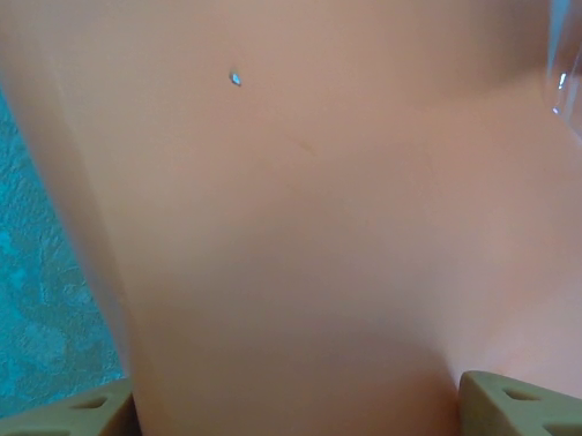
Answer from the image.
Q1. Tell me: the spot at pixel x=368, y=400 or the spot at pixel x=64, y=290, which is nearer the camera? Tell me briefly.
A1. Looks like the spot at pixel x=368, y=400.

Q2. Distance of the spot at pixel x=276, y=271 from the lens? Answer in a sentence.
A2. It's roughly 3.6 inches from the lens.

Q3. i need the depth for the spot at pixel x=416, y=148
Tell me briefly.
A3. Looks like 4.5 inches.

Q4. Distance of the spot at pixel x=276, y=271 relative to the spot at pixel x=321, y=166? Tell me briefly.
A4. Estimated: 1.0 inches.

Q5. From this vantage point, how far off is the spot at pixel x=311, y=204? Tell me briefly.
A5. 3.9 inches.

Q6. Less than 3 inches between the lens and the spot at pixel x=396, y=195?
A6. no

